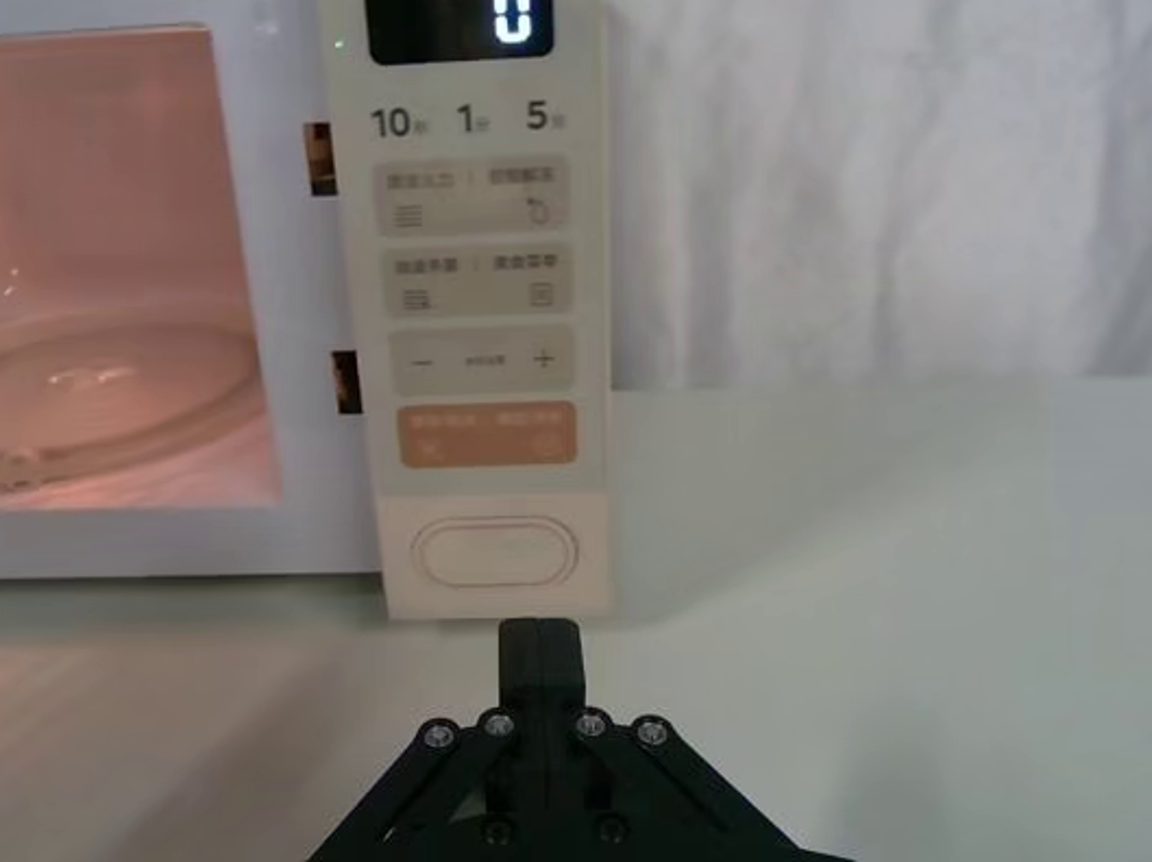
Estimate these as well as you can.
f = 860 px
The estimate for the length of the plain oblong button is 6 centimeters.
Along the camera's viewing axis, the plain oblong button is 30 centimeters out.
